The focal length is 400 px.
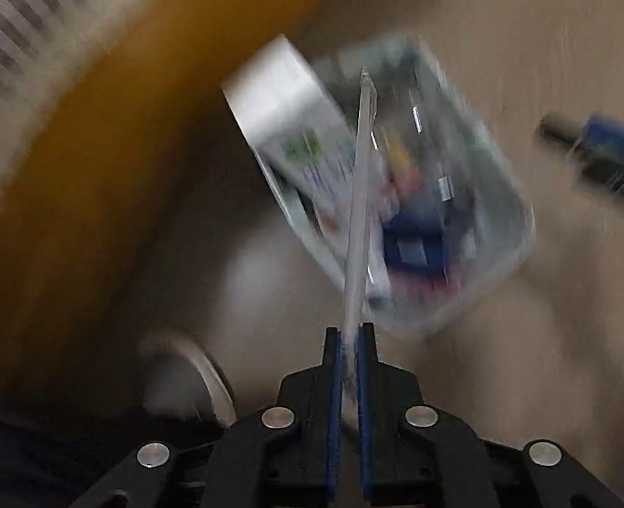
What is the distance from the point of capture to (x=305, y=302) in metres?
0.481

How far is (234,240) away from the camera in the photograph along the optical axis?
0.503 m

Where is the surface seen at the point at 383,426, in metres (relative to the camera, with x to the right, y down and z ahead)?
(0.015, 0.037, 0.079)

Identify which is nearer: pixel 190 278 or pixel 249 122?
pixel 249 122

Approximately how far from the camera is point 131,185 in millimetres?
369

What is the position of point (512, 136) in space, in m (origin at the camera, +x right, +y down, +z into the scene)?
(0.217, -0.128, 0.387)

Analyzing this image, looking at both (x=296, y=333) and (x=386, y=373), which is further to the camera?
(x=296, y=333)

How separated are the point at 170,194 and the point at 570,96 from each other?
0.518m

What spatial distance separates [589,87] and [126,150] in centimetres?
51.9

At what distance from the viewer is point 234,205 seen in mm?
508

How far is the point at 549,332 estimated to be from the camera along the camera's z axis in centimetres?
37.7

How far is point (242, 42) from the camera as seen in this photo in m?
0.394

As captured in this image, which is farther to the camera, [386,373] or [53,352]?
[53,352]

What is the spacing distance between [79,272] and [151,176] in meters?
0.127

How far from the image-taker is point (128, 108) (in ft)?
0.903

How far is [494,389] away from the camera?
391 millimetres

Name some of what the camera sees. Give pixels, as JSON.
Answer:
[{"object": "bin", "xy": [489, 167]}]

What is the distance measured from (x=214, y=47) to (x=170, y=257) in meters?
0.285
